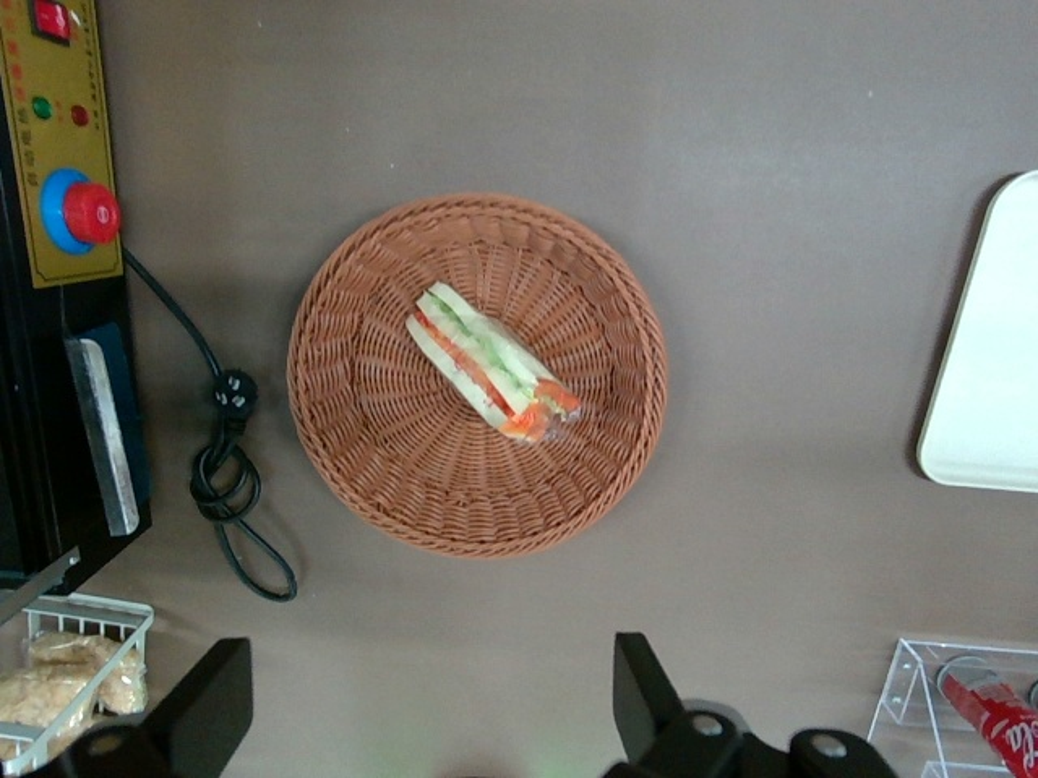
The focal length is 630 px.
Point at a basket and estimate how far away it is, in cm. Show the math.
Location: (398, 444)
Opposite edges: (289, 376), (665, 376)
Apparent span = 665 − 289 = 376 px
Actual span ≈ 29.6 cm
Distance from the camera = focal length × actual span / apparent span = 630 × 29.6 / 376 = 49.6 cm
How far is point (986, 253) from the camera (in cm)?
51.0
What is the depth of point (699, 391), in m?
0.545
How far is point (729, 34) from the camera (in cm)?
47.4
